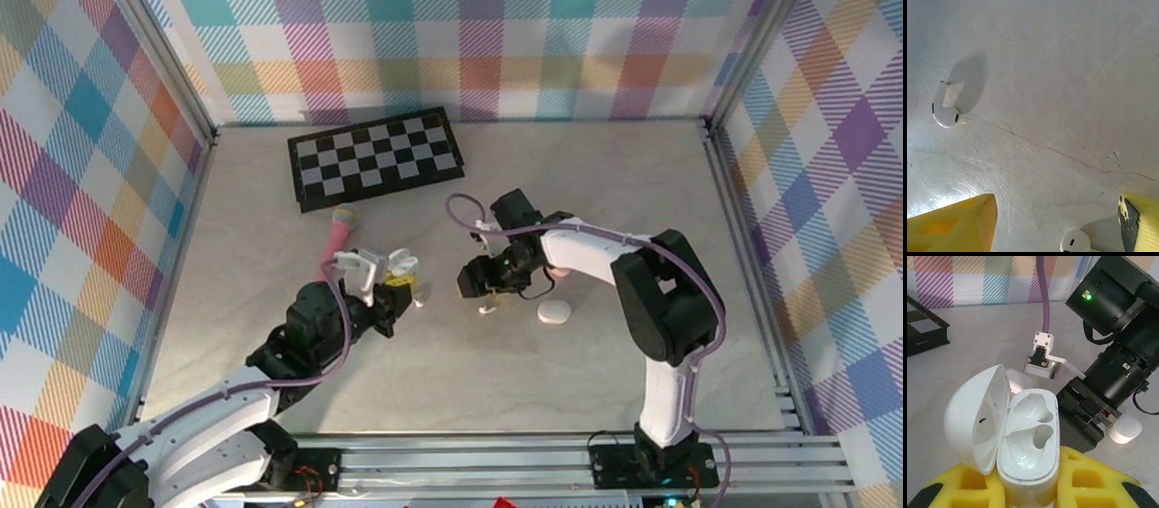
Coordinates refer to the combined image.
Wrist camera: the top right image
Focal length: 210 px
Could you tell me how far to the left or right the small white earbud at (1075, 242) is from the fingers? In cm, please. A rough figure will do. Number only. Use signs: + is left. -1
